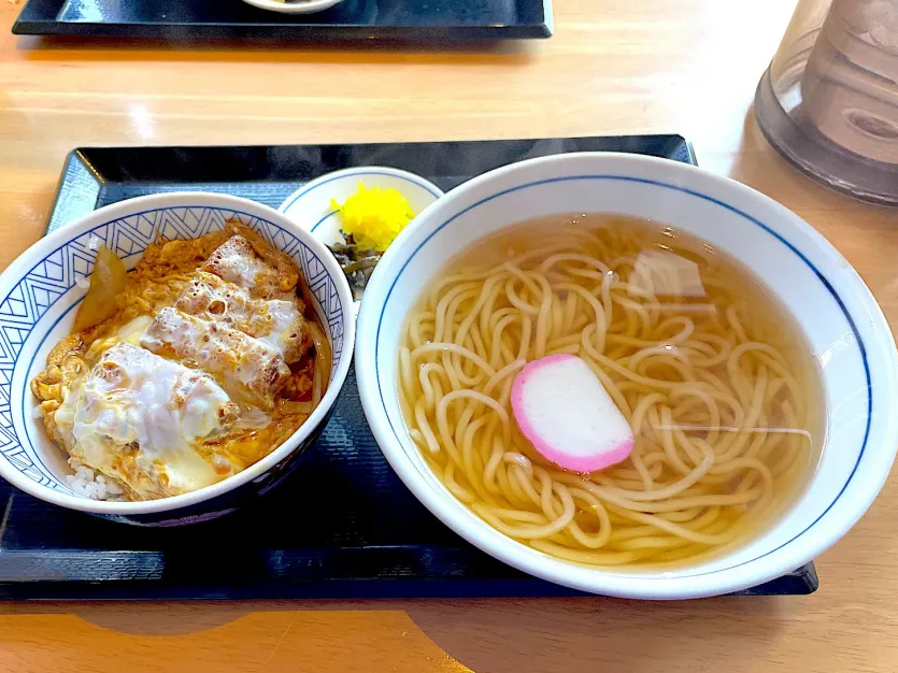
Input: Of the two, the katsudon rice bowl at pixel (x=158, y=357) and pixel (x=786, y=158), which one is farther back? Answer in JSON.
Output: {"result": "pixel (x=786, y=158)"}
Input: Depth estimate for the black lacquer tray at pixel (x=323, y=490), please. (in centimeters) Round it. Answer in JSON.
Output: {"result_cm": 35}
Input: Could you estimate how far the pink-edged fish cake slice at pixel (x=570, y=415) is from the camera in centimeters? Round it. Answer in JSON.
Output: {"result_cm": 35}
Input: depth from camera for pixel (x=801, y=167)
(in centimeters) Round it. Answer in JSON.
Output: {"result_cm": 47}
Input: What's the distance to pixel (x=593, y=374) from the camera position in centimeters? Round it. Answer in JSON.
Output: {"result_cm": 36}
